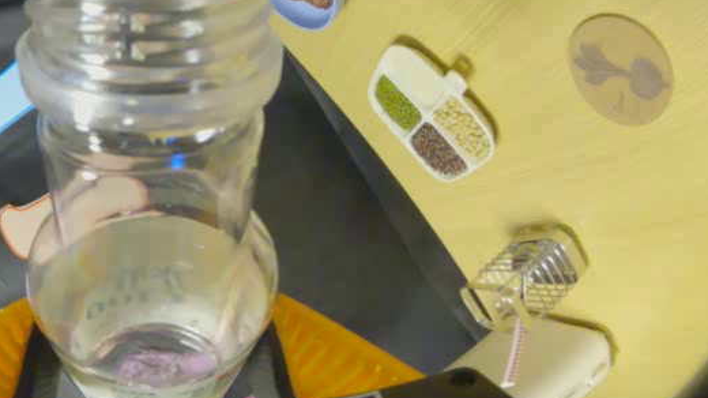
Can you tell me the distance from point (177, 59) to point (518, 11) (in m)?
0.29

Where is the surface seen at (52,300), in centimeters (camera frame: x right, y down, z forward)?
(-6.8, 3.2, 8.8)

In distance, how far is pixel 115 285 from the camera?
87 millimetres

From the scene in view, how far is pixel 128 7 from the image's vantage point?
5.2 centimetres

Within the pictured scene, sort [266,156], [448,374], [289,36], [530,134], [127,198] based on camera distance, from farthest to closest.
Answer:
[266,156], [289,36], [530,134], [448,374], [127,198]

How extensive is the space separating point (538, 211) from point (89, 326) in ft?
1.36

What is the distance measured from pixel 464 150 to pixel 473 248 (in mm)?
211

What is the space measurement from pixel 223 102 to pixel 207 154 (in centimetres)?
1.2

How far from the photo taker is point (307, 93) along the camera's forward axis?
2.422 feet

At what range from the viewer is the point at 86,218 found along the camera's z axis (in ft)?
0.25

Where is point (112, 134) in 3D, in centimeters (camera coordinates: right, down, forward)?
(-3.8, -1.1, 6.3)

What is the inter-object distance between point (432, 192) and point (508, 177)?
0.538 ft

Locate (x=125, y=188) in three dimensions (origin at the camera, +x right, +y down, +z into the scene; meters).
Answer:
(-0.041, -0.001, 0.073)

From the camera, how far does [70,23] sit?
51 mm

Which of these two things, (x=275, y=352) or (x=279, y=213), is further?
(x=279, y=213)

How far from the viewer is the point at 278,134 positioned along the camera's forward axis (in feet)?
2.40

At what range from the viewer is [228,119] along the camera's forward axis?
0.07m

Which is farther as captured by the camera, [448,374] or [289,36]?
[289,36]

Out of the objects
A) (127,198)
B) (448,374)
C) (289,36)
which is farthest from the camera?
(289,36)

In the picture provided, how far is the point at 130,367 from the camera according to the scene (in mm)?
95

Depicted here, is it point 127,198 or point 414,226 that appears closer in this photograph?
point 127,198

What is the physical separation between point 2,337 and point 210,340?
0.190ft

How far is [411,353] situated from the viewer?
2.575 ft
